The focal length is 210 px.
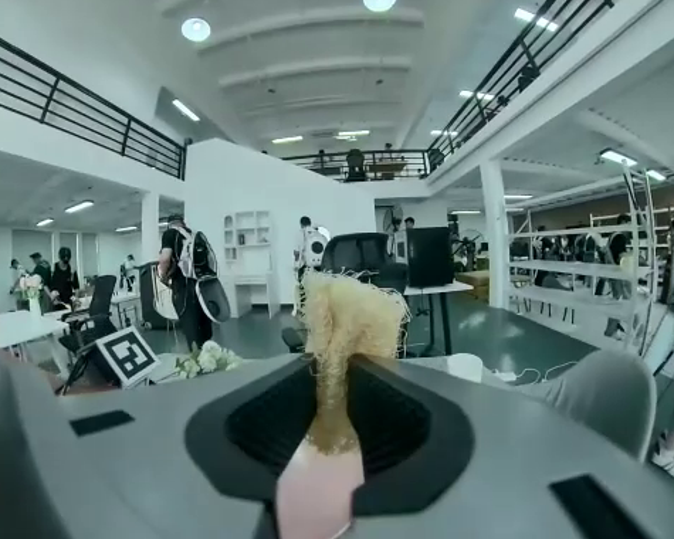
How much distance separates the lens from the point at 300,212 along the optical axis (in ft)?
11.614

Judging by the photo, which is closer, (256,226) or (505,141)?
(505,141)

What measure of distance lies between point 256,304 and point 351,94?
564.4 centimetres

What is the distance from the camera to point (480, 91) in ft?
7.835

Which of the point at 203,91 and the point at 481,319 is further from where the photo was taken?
the point at 203,91

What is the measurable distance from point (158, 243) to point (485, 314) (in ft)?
17.969

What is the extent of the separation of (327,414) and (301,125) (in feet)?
22.214

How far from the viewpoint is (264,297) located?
145.43 inches

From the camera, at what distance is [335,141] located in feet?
17.908

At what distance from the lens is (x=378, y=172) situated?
193.02 inches

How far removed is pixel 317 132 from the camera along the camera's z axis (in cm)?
541.0

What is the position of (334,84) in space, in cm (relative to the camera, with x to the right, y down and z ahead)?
(-5.6, -461.8, 421.2)

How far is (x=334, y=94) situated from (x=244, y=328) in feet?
19.163

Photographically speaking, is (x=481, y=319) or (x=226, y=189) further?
(x=226, y=189)

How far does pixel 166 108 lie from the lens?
3.099 m

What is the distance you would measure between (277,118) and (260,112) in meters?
0.522

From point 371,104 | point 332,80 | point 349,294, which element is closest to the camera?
point 349,294

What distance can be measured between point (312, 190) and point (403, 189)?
2417 mm

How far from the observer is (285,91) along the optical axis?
4.294 metres

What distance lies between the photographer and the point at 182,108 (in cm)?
331.7

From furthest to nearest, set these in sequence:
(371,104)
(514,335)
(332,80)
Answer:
(371,104), (332,80), (514,335)

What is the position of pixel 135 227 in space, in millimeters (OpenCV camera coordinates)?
(-4233, -782, 3405)

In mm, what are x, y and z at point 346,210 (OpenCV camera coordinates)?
(174, -1020, 3595)
